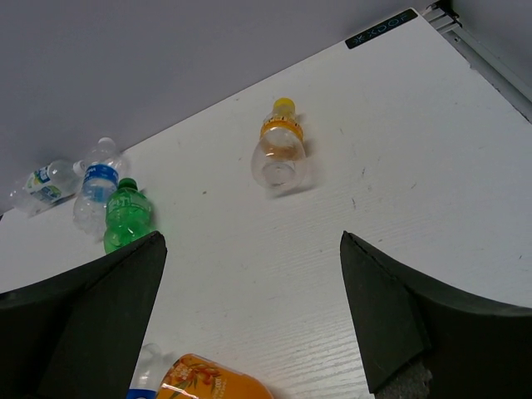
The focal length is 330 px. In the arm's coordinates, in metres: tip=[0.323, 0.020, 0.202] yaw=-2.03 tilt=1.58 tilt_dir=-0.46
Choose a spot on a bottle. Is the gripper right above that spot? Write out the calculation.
Bottle: at (279, 160)
Going straight down, the gripper lands at: (357, 348)
Gap right in the picture ≈ -0.043 m
Gap up in the picture ≈ 0.202 m
Picture right, in the arm's axes = (cos(yaw), sin(yaw)) = (cos(-2.03), sin(-2.03)) = (-0.443, -0.896)
Picture up, in the arm's axes = (-sin(yaw), cos(yaw)) = (0.896, -0.443)
Move = gap right × picture right + gap up × picture up = -0.043 × (-0.443, -0.896) + 0.202 × (0.896, -0.443) = (0.200, -0.051) m
New position = tip + move = (0.323, 0.020) + (0.200, -0.051) = (0.523, -0.031) m
Length of the move = √(0.200² + (-0.051)²) = 0.206 m
Lined up (within 0.02 m)? 0.206 ≥ 0.02, so no
